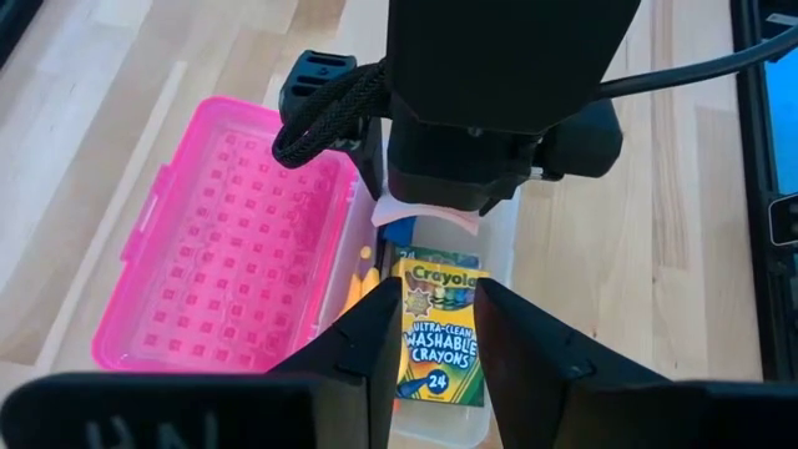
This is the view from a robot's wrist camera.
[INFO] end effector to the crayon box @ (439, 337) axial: 5.7 inches
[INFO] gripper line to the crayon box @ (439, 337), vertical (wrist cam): 4.5 inches down
